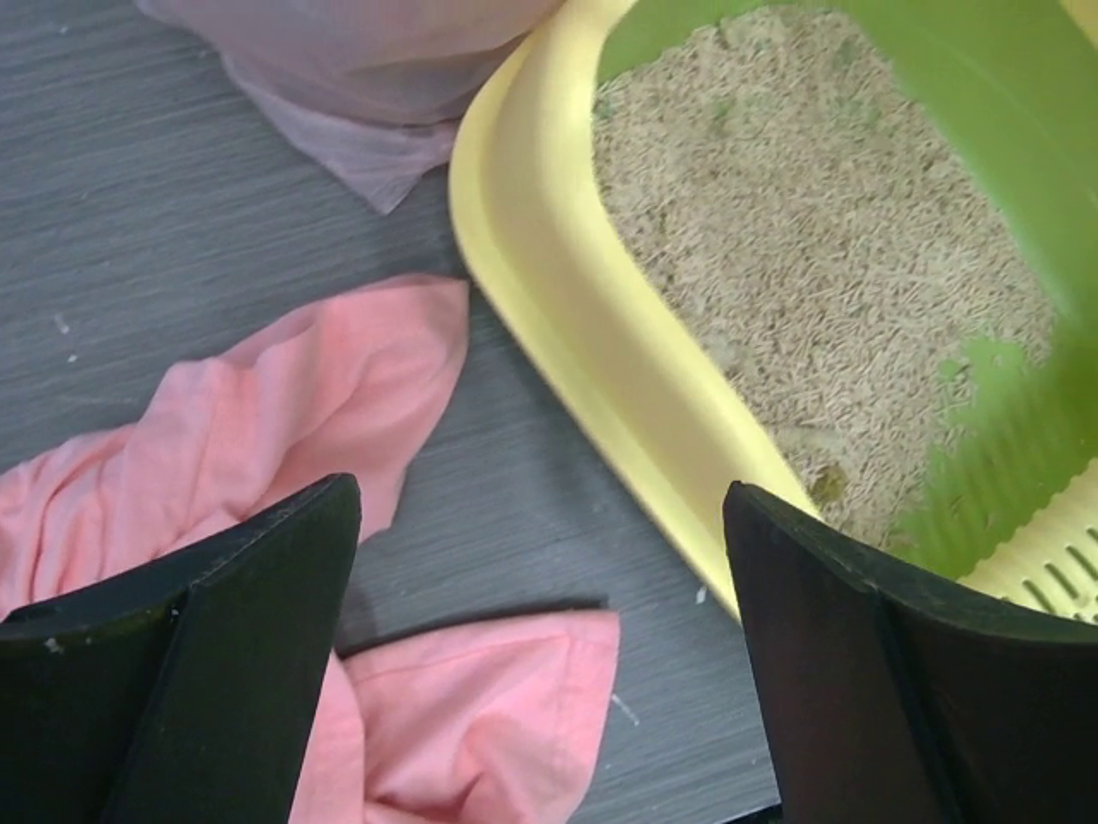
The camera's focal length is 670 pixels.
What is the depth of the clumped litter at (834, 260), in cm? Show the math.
Physical size ≈ 23.3 cm
Edge pixels: (678, 48), (944, 409)
Apparent size = sqrt((944 - 678)^2 + (409 - 48)^2) = 448 px
Depth = focal length * physical size / apparent size = 670 * 23.3 / 448 = 34.8 cm
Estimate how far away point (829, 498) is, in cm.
34.1
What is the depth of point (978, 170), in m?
0.35
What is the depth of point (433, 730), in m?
0.32
